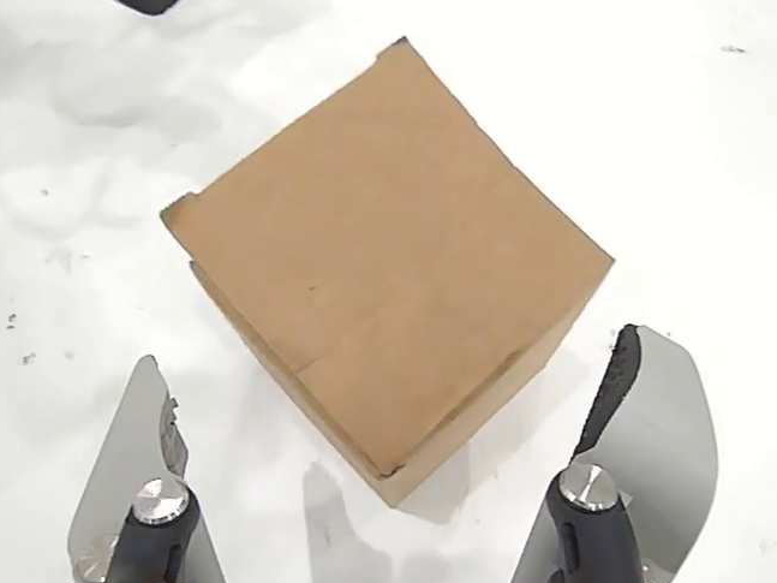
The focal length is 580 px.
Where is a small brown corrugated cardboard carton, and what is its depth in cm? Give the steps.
Location: (401, 279)
Edge pixels: (268, 368), (505, 158)
Apparent size = √((505 - 268)² + (368 - 158)²) = 317 px
Real size ≈ 7.9 cm
Depth = focal length · real size / apparent size = 580 · 7.9 / 317 = 14.5 cm
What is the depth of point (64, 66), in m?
0.291
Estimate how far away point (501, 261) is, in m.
0.139
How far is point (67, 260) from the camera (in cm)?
24.9
